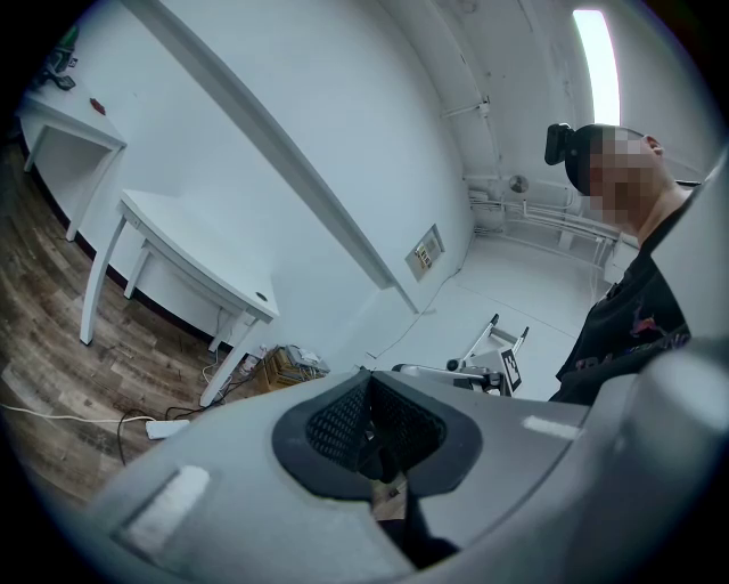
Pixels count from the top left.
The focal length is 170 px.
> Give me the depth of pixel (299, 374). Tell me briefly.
Around 4.0 feet.
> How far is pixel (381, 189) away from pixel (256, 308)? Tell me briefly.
Estimated: 3.8 feet.
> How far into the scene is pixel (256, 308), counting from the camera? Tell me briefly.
Approximately 2.1 feet.
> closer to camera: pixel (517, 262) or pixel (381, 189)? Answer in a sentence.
It's pixel (381, 189).
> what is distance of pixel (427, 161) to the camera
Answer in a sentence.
It's 4.4 feet away.
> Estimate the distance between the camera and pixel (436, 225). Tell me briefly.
About 5.6 feet from the camera.
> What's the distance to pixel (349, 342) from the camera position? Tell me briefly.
About 5.7 feet.
